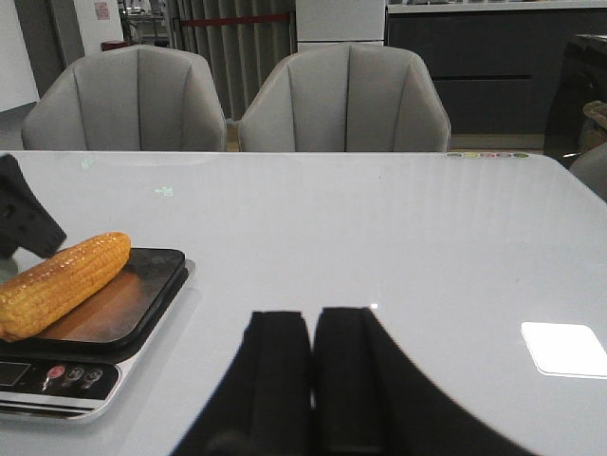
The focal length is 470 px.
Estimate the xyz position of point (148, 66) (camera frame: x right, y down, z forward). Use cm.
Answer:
(-38.4, -38.0, 118.6)

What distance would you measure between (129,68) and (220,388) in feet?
4.12

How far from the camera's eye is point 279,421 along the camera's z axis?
0.249ft

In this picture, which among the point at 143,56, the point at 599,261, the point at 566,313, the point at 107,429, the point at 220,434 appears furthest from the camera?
the point at 143,56

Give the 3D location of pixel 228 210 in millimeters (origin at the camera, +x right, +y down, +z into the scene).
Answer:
(-101, -9, 648)

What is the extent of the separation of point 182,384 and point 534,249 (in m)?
0.40

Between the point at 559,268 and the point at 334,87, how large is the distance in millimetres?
777

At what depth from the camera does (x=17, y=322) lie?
0.34 m

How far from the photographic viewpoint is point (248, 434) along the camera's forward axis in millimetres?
73

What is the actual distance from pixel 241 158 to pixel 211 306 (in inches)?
18.38

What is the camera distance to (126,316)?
37.2cm

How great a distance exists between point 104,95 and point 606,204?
109.9 cm

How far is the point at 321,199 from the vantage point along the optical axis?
67.2 cm

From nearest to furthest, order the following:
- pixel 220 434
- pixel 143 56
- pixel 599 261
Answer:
pixel 220 434 → pixel 599 261 → pixel 143 56

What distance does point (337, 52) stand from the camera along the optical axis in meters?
1.15

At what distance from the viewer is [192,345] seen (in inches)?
15.47

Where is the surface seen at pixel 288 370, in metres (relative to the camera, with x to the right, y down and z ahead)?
(-0.002, 0.029, 0.090)

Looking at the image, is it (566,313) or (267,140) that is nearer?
(566,313)

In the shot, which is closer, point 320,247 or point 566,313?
point 566,313

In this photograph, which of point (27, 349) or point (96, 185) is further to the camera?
point (96, 185)

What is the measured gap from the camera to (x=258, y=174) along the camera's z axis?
2.568 feet

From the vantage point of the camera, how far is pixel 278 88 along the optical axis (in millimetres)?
1124

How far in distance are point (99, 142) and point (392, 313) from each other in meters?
1.02
